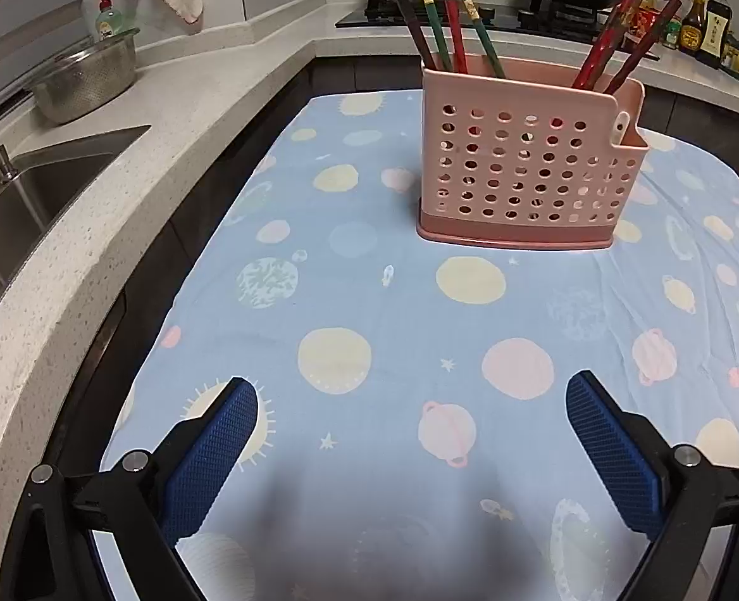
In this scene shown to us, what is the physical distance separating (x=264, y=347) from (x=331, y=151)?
25.9 cm

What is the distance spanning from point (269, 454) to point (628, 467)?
7.74 inches

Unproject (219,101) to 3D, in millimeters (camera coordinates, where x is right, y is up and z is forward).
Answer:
(-202, 252, 433)

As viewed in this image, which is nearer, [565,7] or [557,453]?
[557,453]

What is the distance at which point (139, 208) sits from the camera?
0.962 ft

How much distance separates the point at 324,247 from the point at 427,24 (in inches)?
25.60

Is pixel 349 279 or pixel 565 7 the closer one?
pixel 349 279

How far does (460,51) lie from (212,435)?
0.29m

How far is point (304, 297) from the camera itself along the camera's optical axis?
29.0cm

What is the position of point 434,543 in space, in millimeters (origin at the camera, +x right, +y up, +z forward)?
(31, -131, 177)

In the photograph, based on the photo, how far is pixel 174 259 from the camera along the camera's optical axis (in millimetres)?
374

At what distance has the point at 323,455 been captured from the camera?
0.21 metres

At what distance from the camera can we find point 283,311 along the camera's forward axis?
28.3 cm

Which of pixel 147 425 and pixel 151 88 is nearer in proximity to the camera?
pixel 147 425

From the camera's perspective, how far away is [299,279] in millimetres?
301

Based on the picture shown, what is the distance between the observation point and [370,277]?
0.981ft

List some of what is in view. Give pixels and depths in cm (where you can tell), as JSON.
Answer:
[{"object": "metal colander", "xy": [85, 78]}, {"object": "white utensil", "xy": [621, 128]}, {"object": "pink perforated utensil holder", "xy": [525, 166], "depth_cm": 25.2}, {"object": "blue planet-print cloth", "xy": [383, 296], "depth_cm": 28.6}]

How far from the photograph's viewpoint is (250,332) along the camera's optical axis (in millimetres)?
273
